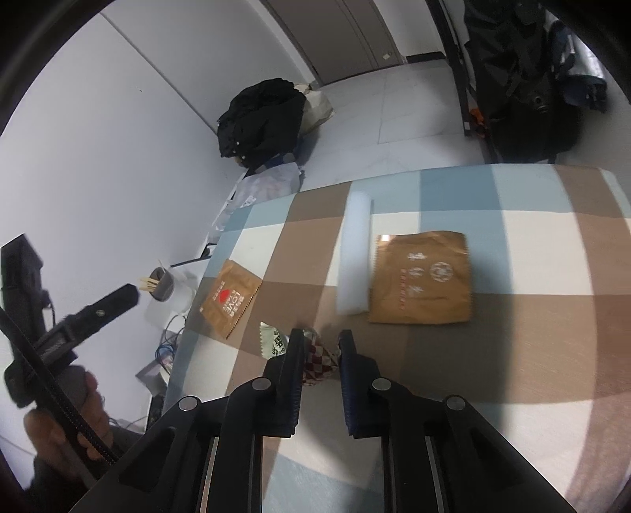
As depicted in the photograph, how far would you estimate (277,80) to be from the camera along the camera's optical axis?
2.944ft

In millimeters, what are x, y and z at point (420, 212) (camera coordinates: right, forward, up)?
(72, 162, 44)

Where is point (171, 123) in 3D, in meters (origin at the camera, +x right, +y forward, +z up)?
(-0.691, 0.800, 0.690)

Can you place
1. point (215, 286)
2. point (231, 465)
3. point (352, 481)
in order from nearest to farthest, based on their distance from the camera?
point (231, 465)
point (352, 481)
point (215, 286)

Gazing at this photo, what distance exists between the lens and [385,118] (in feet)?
3.377

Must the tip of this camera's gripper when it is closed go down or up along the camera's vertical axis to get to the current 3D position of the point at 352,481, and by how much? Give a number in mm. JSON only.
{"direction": "down", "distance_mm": 81}

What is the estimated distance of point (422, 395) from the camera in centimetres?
10.9

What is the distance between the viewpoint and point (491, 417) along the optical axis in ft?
0.276

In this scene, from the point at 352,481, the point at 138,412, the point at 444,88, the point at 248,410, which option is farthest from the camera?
the point at 444,88

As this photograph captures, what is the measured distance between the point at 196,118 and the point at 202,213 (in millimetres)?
509

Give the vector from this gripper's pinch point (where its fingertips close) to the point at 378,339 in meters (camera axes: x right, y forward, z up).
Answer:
(0.032, 0.007, -0.002)

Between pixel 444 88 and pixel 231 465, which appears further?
pixel 444 88

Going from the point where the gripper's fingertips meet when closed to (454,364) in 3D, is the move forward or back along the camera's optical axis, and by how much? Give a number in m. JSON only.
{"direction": "back", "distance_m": 0.021}

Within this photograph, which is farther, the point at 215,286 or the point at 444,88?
the point at 444,88

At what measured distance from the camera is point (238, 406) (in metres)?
0.062

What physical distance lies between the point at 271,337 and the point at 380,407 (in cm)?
8.7

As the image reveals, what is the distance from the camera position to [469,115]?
634 millimetres

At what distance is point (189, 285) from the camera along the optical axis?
79.3cm

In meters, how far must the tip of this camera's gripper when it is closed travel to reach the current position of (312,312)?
0.040

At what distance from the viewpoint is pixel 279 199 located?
9.93 inches

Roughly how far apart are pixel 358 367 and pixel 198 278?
919mm

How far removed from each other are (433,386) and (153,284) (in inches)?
34.81

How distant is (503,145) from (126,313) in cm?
117.8

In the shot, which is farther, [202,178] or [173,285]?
[202,178]

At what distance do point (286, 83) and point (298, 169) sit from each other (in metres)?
0.504

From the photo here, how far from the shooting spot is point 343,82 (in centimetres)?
166.3

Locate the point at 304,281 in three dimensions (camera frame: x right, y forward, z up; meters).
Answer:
(-0.013, 0.183, -0.006)
